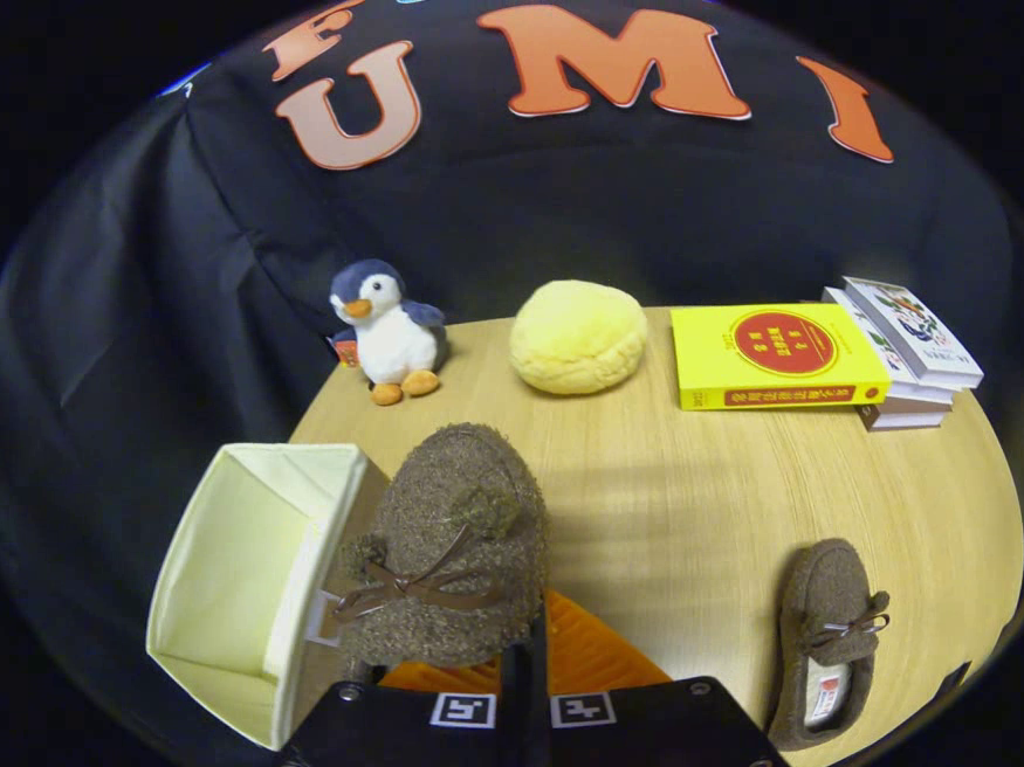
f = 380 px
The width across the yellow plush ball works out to 15 centimetres.
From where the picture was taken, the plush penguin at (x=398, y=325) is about 48 centimetres away.
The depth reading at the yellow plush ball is 39 centimetres.
